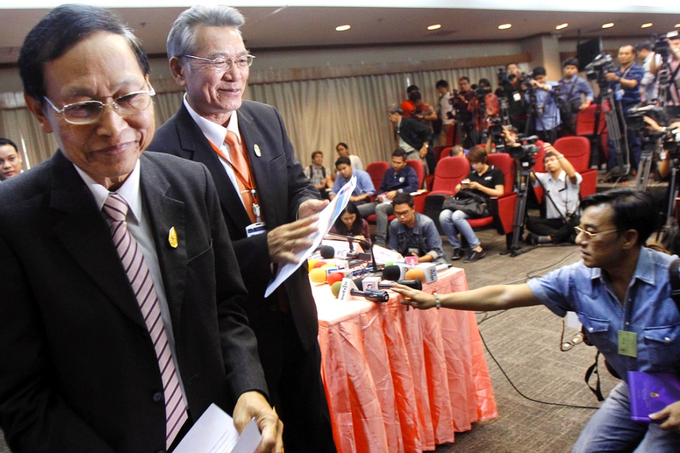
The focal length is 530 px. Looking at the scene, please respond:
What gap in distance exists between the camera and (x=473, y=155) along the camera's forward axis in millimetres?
6277

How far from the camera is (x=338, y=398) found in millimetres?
2238

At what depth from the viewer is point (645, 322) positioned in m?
1.79

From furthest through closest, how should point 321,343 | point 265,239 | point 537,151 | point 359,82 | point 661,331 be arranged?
point 359,82
point 537,151
point 321,343
point 661,331
point 265,239

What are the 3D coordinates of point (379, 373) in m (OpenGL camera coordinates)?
(0.17, -0.64, -2.31)

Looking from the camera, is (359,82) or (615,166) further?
(359,82)

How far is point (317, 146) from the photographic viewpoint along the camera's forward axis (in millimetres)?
10391

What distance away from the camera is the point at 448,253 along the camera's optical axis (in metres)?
6.63

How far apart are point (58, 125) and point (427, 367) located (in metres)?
2.06

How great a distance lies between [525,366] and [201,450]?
2.91 m

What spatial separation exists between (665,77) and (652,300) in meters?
5.60

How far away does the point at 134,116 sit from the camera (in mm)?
832

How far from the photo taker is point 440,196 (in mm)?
6859

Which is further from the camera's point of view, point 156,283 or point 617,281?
point 617,281

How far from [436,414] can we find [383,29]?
26.3 feet

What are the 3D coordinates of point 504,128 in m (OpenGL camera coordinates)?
(1.87, 1.12, -6.07)

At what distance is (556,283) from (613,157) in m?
7.54

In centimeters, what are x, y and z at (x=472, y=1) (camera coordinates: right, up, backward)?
(206, 349, -829)

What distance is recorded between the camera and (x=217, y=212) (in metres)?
1.04

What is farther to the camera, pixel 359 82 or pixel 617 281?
pixel 359 82

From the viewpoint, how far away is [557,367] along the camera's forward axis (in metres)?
3.29

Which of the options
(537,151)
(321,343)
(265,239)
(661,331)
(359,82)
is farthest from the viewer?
(359,82)

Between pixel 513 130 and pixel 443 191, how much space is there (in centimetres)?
120
